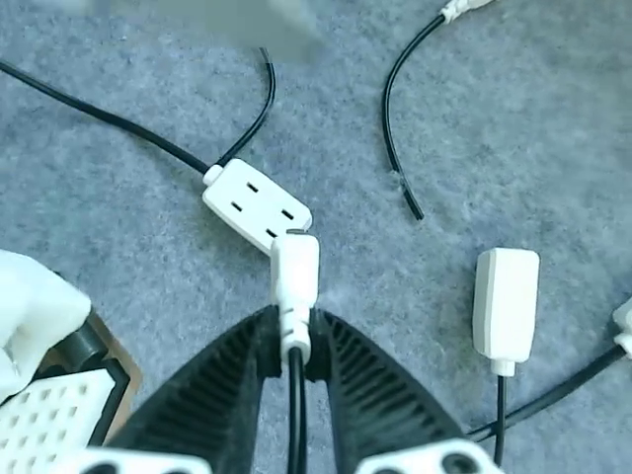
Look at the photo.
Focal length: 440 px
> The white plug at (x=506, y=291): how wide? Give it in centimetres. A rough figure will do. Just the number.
3
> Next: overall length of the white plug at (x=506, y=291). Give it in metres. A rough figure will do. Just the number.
0.06
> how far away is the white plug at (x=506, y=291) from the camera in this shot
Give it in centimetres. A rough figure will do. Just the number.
19
